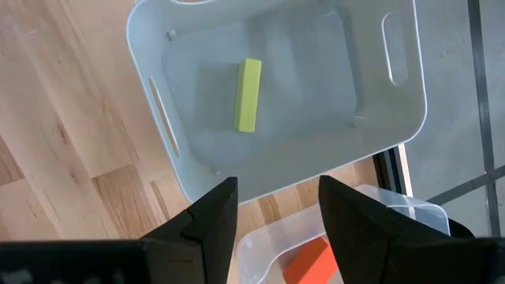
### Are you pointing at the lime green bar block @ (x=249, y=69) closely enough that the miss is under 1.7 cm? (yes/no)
no

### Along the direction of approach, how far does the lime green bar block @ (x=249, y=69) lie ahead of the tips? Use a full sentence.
The fingertips would draw level with the lime green bar block @ (x=249, y=69) after a forward move of 12.8 cm.

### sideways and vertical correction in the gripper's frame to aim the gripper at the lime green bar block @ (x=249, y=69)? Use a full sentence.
The alignment correction needed for the lime green bar block @ (x=249, y=69) in gripper coordinates is 1.7 cm to the left and 3.8 cm up.

